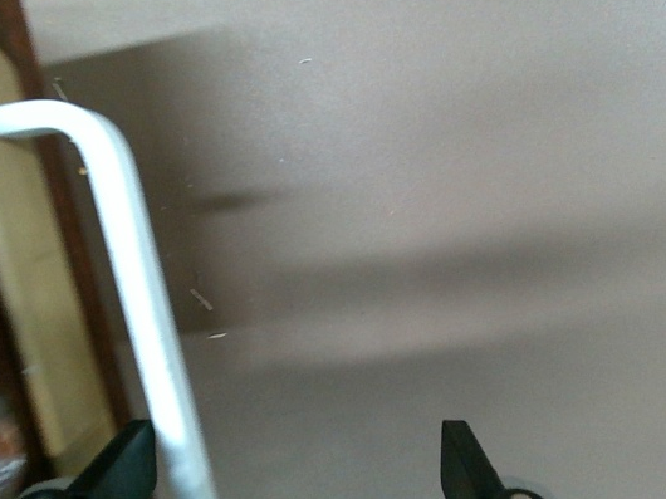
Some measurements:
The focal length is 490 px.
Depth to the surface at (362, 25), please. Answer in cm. 26.1 cm.
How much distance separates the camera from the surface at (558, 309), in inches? 11.2 in.
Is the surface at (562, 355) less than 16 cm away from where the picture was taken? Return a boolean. False
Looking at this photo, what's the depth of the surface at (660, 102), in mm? 263 mm.
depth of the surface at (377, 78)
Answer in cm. 26.6 cm.
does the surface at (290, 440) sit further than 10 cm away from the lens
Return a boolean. True
